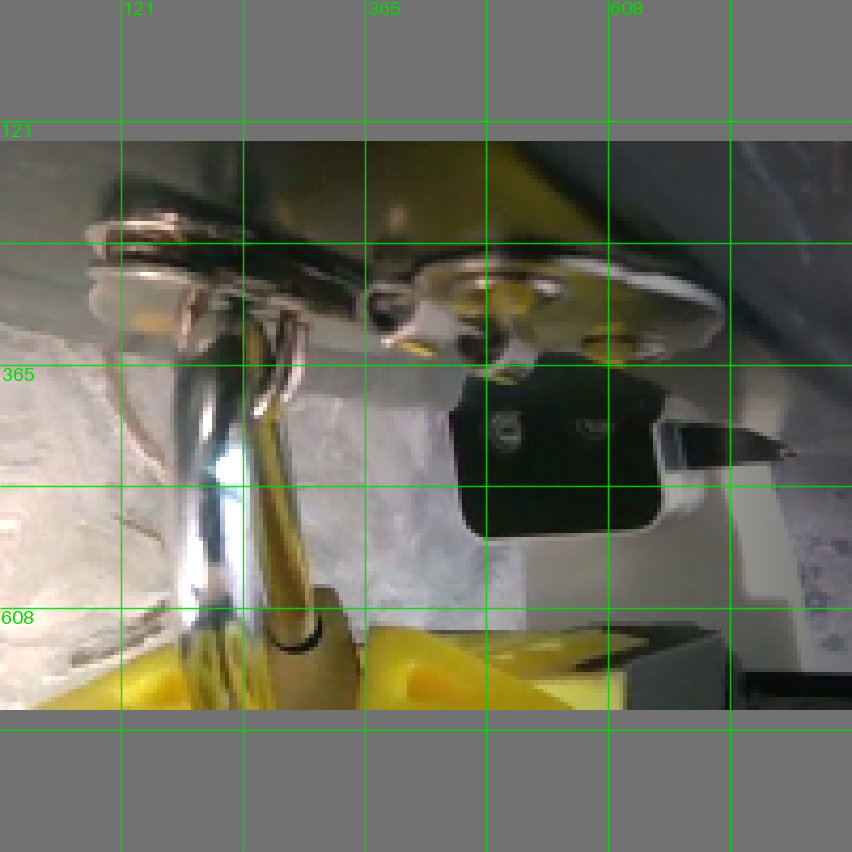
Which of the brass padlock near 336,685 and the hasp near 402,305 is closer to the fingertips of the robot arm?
the brass padlock
